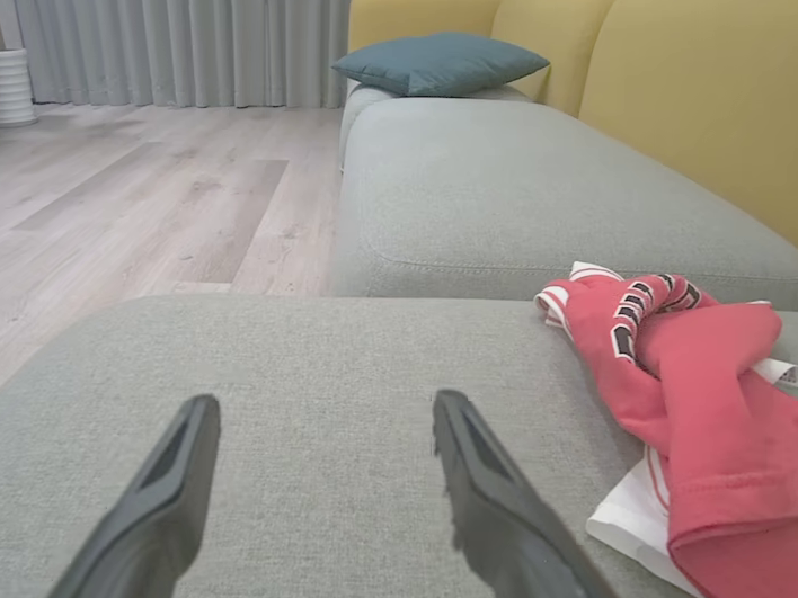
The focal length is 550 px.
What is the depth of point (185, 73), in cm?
339.4
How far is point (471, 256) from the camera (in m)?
0.603
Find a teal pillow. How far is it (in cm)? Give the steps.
Location: (451, 63)
Opposite edges: (335, 64), (548, 64)
Span in pixels = 548 - 335 = 213 px
Actual span ~ 63.6 cm
Distance from the camera = focal length * actual span / span in pixels = 550 * 63.6 / 213 = 164.2 cm
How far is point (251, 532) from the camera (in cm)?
24.0
